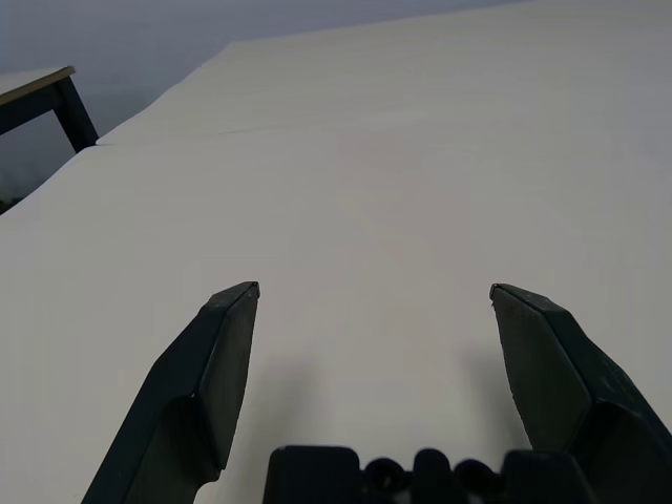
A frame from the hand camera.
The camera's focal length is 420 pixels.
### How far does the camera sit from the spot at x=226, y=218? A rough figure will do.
around 0.29 metres

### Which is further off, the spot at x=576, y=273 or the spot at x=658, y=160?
the spot at x=658, y=160

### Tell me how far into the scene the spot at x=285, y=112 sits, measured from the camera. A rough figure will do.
around 0.46 metres

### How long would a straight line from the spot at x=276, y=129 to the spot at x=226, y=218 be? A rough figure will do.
around 0.17 metres

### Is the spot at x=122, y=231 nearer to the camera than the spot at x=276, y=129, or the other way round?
the spot at x=122, y=231

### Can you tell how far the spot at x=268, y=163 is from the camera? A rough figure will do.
around 0.36 metres

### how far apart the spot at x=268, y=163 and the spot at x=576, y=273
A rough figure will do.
around 0.26 metres

